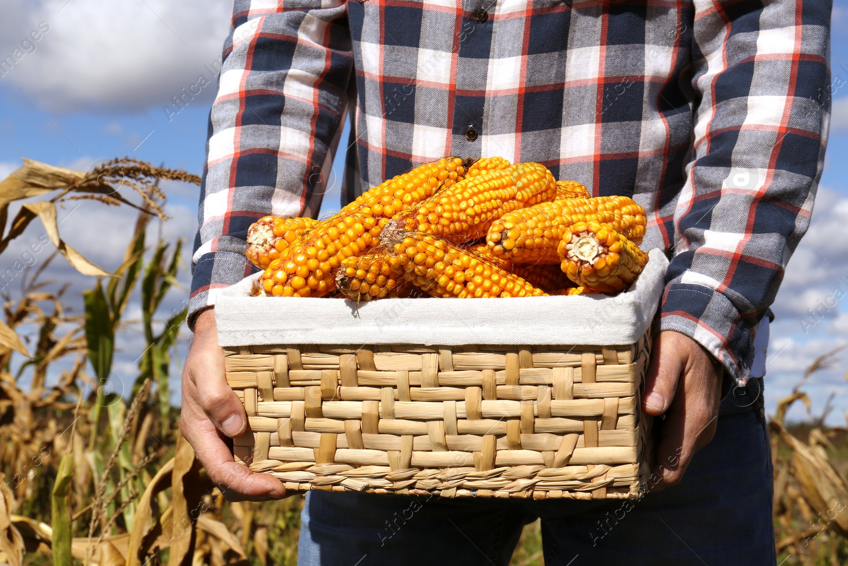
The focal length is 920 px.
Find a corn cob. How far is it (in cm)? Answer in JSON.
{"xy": [352, 230], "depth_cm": 72.5}
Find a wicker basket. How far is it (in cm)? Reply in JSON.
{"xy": [446, 393], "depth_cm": 71.2}
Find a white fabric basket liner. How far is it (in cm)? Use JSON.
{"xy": [442, 318], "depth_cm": 69.6}
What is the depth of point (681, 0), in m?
0.836
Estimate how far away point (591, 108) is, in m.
0.862
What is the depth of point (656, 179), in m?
0.870
